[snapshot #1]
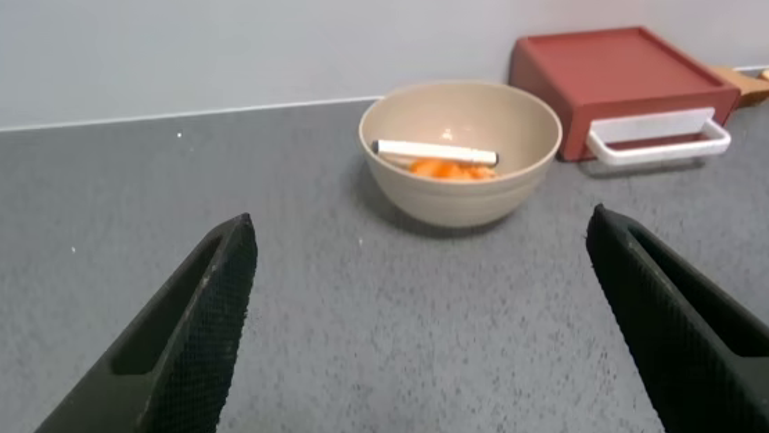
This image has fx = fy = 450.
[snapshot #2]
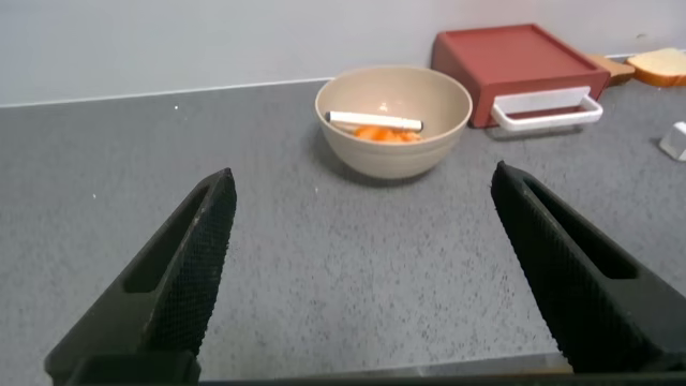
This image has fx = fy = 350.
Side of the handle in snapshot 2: right.
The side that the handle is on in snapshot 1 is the right.
